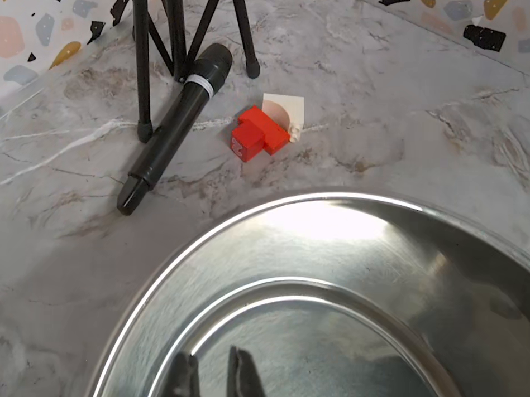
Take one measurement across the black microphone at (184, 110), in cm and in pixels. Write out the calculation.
Actual span ≈ 22.9 cm
Endpoints: (120, 211), (225, 47)
Apparent span = sqrt((225 - 120)^2 + (211 - 47)^2) = 195 px
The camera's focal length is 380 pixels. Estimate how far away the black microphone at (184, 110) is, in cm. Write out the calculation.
Distance = focal length * actual span / apparent span = 380 * 22.9 / 195 = 44.6 cm
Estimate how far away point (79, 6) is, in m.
0.525
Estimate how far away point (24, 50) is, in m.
0.496
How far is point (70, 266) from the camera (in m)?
0.367
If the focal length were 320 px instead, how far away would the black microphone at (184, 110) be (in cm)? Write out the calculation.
Distance = focal length * actual span / apparent span = 320 * 22.9 / 195 = 37.6 cm
